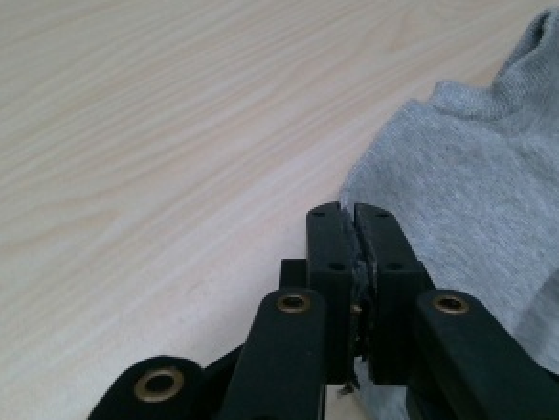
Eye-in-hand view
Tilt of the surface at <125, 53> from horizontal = 0 deg
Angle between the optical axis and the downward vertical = 36 deg
